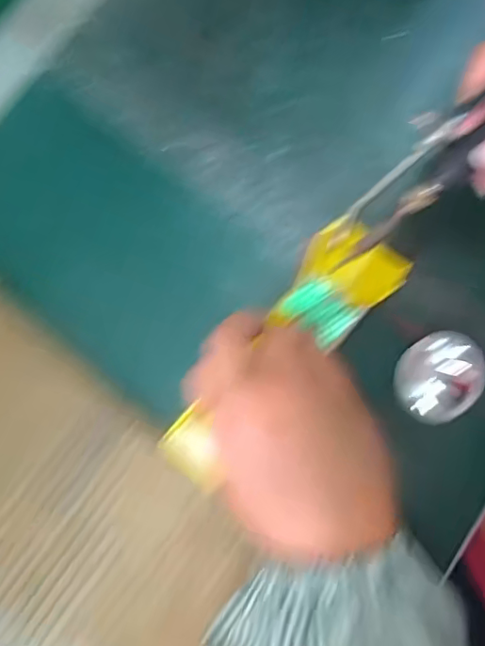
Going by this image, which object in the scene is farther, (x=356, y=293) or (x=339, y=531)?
(x=356, y=293)

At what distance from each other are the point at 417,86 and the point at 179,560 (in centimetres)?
32.3

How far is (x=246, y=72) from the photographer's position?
34.4 cm

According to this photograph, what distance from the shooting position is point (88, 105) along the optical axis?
13.87 inches

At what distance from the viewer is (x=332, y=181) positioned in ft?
1.11

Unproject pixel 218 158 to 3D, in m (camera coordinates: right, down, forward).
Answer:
(-0.015, -0.111, 0.347)

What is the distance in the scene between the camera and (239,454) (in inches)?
9.67

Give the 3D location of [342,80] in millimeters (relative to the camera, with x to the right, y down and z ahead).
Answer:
(66, -164, 333)

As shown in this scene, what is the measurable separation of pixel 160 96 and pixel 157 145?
1.40 inches

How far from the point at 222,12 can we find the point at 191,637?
381 mm

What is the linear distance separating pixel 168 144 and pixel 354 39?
0.14 meters

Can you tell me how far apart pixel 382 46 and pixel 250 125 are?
0.346 feet

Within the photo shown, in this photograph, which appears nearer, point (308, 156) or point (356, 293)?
point (356, 293)

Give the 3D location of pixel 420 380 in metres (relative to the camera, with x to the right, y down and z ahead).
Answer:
(0.099, 0.028, 0.301)

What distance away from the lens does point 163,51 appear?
0.35 m

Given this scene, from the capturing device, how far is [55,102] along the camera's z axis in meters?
0.35

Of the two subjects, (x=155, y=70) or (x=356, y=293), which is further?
(x=155, y=70)

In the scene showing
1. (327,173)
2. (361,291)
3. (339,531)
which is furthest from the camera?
(327,173)

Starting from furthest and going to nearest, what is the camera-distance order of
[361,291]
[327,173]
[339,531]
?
[327,173] → [361,291] → [339,531]

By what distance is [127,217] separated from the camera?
0.36 meters

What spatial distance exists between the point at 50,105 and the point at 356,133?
0.20m

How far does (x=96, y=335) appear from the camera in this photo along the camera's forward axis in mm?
362

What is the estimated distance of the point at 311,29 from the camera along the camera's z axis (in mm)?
333
